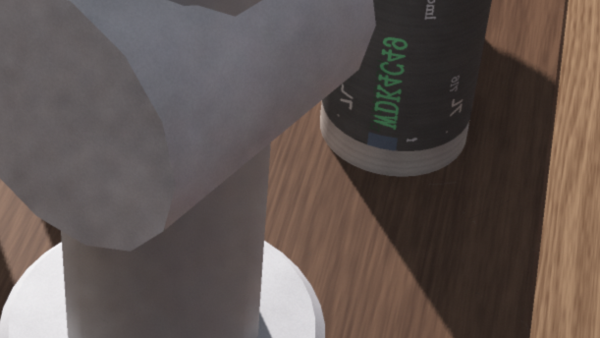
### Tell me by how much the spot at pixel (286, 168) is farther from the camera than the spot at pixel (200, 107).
Approximately 0.253m.

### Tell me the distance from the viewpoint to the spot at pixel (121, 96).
Approximately 0.379m.

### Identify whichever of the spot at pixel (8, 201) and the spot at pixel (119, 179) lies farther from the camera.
The spot at pixel (8, 201).

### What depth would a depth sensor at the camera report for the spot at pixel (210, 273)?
Approximately 0.460m.

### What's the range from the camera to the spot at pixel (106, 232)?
Approximately 0.418m.

